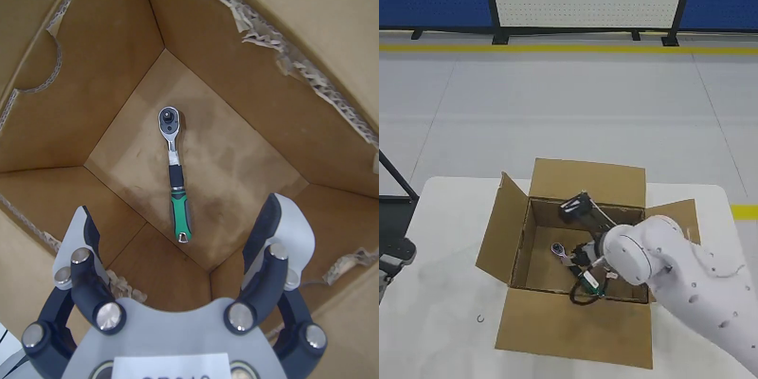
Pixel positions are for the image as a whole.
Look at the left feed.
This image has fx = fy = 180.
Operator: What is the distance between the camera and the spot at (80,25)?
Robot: About 0.130 metres from the camera.
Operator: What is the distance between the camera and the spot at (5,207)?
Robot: About 0.150 metres from the camera.
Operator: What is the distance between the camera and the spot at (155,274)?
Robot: About 0.226 metres from the camera.
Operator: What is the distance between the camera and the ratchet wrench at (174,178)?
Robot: About 0.268 metres from the camera.
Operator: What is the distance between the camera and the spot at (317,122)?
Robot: About 0.143 metres from the camera.
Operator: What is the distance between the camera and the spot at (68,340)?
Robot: About 0.067 metres from the camera.
